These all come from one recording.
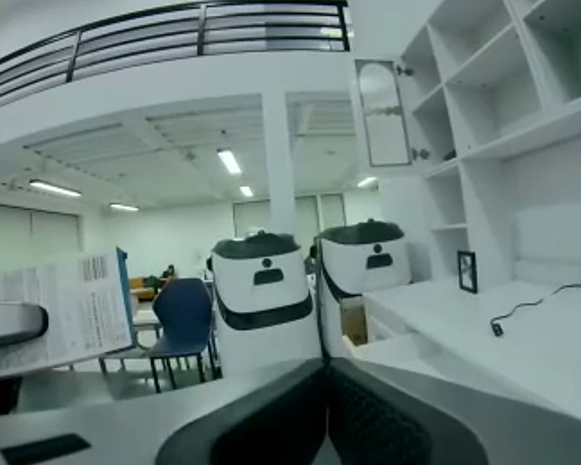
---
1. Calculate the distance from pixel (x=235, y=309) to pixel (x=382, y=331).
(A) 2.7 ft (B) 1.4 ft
A
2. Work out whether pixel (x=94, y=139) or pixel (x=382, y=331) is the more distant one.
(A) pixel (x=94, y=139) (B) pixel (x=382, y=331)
A
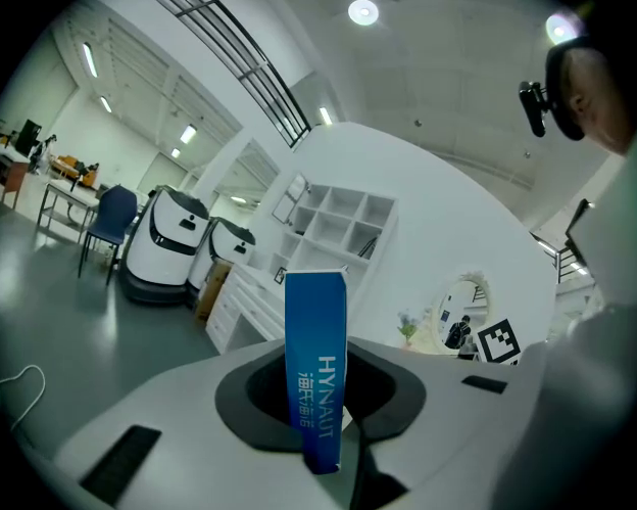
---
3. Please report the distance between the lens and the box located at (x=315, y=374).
0.2 ft.
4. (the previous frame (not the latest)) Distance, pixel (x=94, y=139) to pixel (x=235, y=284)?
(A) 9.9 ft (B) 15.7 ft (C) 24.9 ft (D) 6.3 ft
A
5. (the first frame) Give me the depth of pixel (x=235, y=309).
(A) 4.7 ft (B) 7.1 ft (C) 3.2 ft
A
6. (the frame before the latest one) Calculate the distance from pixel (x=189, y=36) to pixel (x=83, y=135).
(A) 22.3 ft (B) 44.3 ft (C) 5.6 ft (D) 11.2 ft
C
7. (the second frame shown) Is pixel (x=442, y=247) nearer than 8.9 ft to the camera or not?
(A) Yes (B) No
A
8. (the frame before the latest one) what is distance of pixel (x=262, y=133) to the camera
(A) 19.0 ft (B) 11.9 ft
B
